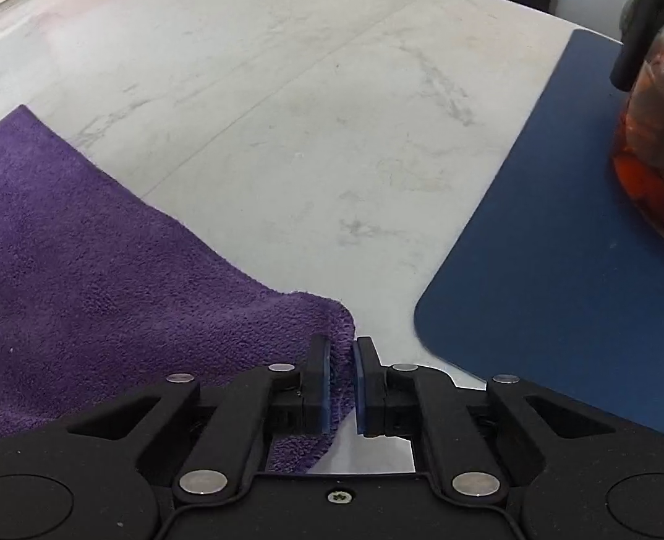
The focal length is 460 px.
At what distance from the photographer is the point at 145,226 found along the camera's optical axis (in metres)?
0.21

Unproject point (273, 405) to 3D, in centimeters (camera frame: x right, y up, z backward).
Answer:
(-1.2, -2.8, -9.3)

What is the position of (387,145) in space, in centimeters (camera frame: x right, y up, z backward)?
(3.2, 7.1, -25.4)

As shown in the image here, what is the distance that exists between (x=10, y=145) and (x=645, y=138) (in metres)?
0.41

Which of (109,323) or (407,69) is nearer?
(109,323)

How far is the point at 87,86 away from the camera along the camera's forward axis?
1.033 feet

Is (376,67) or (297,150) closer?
(297,150)

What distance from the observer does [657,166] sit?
0.624ft

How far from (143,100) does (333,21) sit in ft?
0.58

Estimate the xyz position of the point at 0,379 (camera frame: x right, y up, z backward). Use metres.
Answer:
(-0.149, -0.053, -0.164)

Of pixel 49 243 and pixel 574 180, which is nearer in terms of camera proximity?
pixel 49 243

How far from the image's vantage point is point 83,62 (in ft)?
1.12

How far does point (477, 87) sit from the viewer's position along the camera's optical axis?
29.0cm

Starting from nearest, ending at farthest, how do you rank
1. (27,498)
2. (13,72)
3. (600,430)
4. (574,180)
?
(27,498), (600,430), (574,180), (13,72)

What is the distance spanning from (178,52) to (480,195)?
27.1cm

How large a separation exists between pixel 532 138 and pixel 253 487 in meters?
0.26

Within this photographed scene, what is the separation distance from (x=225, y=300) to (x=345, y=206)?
3.09 inches

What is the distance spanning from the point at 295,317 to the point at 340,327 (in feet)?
0.06

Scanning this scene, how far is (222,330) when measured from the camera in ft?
0.58

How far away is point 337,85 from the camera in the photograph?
0.961 feet

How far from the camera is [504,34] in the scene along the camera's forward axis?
1.132 feet

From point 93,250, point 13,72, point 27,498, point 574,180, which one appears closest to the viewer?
point 27,498

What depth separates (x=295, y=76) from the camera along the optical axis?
0.30m
